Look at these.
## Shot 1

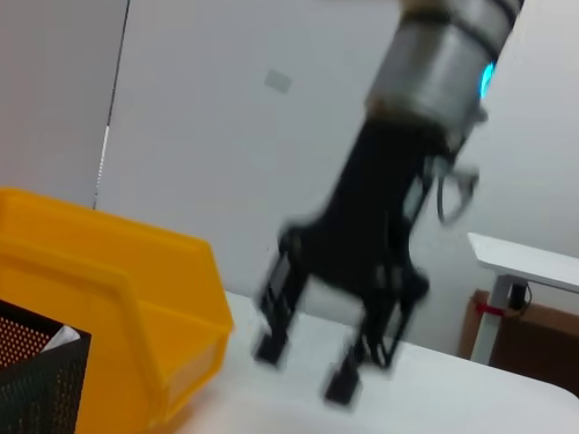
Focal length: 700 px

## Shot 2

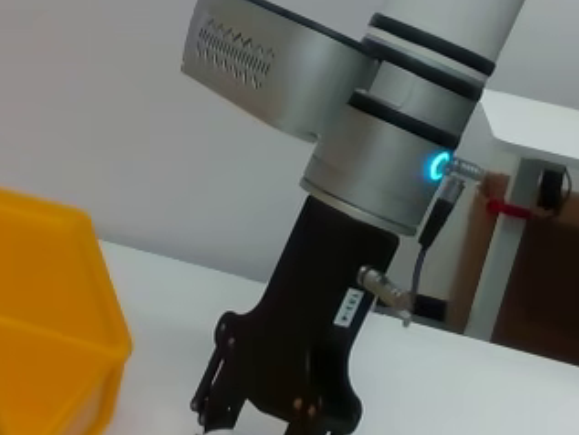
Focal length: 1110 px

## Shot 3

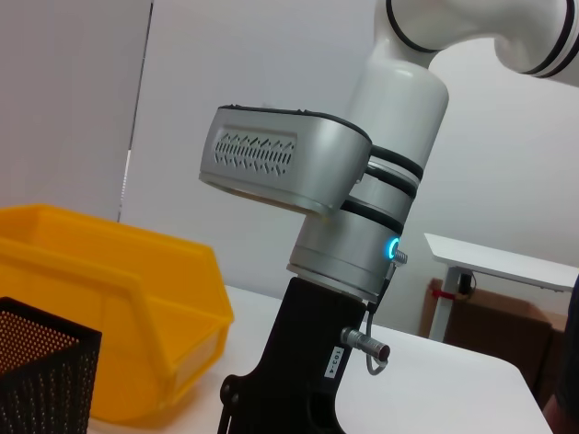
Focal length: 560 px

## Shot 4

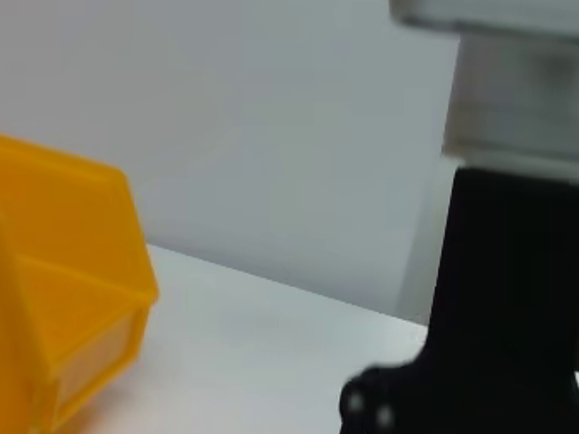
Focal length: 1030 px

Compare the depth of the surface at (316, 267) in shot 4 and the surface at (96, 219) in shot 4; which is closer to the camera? surface at (96, 219) in shot 4
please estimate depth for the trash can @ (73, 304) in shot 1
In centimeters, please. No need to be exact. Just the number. 42
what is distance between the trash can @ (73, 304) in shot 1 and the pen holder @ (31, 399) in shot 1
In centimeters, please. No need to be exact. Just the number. 13
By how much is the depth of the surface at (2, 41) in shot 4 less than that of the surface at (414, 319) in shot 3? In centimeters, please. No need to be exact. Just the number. 177
